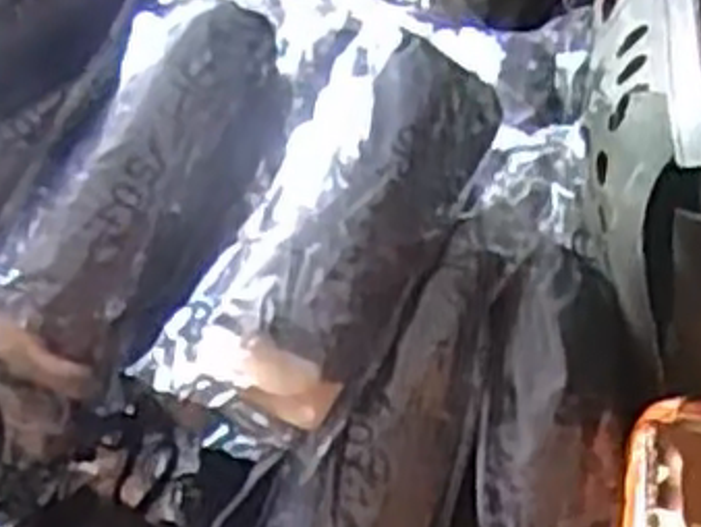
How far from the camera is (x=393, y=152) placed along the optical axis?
498 mm

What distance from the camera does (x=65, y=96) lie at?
1.699 feet

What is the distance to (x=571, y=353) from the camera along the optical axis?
0.525m

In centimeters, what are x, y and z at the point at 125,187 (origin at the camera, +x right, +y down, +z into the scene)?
(-8.7, -2.9, 50.0)

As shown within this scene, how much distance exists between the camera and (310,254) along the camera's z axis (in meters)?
0.474

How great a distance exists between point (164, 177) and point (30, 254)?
0.193ft

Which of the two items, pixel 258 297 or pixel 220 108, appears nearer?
pixel 258 297

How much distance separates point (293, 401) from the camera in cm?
46.2

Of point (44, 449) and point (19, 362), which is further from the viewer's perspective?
point (44, 449)

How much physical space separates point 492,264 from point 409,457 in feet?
0.284

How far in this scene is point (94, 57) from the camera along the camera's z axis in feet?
1.702

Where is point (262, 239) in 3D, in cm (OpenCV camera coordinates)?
(-3.3, -0.9, 48.4)

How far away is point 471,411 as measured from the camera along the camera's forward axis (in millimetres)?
508

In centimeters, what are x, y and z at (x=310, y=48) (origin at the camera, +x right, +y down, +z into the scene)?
(-1.7, -9.3, 55.4)

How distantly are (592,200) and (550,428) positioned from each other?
9.4cm

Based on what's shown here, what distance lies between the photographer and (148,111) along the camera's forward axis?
51.1 cm

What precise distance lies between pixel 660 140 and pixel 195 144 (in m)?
0.186

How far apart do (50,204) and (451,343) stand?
0.163 meters

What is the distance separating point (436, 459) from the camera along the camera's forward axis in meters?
0.495

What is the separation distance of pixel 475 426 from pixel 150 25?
205mm

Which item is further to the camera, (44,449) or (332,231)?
(44,449)
